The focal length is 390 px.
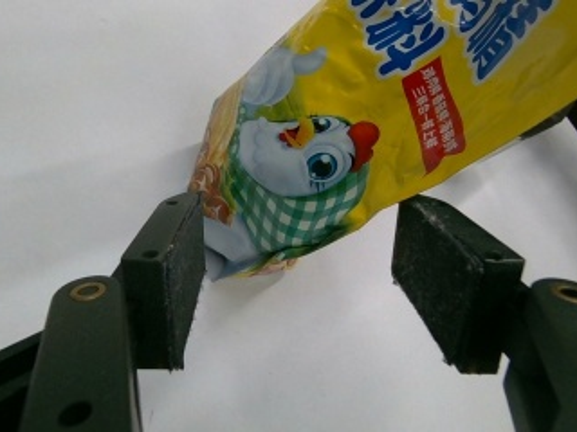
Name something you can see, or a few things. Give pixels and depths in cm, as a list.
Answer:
- yellow pouch (383, 116): 12.9 cm

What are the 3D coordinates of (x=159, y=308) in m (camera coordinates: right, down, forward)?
(-0.025, 0.018, 0.073)

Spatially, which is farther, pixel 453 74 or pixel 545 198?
pixel 545 198

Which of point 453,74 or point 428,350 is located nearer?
point 453,74

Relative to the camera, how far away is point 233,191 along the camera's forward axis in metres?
0.152

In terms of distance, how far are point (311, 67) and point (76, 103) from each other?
0.376 feet

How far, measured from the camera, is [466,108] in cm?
10.2

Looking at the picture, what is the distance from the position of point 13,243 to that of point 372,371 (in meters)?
0.185

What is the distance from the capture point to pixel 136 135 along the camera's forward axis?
18.9 cm

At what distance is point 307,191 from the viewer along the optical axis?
0.136 m

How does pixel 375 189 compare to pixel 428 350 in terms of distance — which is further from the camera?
pixel 428 350

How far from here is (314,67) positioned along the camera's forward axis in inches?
5.48

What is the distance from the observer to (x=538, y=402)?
0.066 meters

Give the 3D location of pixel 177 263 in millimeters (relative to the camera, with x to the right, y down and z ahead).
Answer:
(-23, 10, 78)

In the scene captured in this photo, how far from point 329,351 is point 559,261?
0.286 metres

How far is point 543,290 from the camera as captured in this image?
7.1 cm

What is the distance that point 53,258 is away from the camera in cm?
14.9

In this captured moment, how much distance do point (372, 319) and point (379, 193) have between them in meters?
0.148
